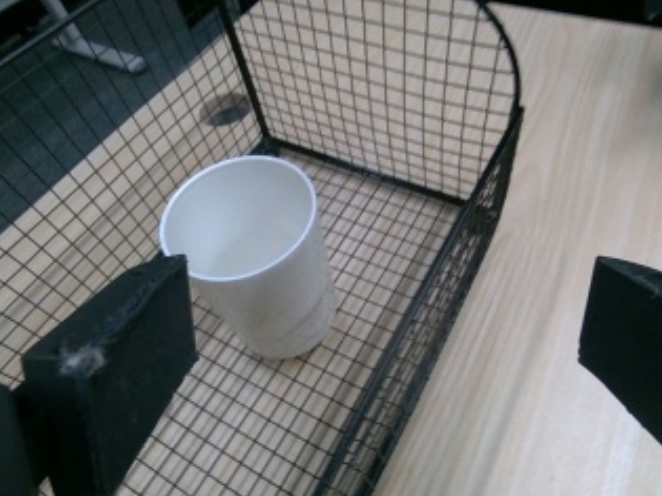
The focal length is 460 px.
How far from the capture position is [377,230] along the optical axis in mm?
329

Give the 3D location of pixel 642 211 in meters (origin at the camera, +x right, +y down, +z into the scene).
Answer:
(0.217, -0.026, 0.308)

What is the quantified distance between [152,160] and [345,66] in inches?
8.06

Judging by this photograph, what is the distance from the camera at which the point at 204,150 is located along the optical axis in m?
0.41

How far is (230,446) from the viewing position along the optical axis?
0.26 metres

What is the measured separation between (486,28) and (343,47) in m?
0.15

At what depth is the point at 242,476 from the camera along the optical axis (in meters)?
0.24

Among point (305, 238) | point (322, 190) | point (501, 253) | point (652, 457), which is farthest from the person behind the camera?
point (322, 190)

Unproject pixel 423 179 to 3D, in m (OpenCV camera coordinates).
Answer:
(0.072, -0.053, 0.351)

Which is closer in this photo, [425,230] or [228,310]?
[228,310]

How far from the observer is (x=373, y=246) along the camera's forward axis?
12.63 inches

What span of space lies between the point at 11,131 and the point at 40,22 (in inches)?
24.99

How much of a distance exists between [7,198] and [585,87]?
4.870 ft

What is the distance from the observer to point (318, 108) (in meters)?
0.42

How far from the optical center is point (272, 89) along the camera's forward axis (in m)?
0.45

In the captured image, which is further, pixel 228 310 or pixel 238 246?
pixel 238 246

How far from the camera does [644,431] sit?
0.23 metres

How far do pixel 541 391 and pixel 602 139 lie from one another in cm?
21.6

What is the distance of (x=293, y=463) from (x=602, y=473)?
6.24 inches

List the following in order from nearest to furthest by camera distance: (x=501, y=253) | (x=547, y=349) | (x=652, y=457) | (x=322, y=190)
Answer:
(x=652, y=457) < (x=547, y=349) < (x=501, y=253) < (x=322, y=190)

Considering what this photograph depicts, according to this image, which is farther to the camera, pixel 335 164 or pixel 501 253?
pixel 335 164

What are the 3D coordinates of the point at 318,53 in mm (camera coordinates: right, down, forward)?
(-13, -201, 470)

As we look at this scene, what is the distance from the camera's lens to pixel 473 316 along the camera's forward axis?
0.28 metres
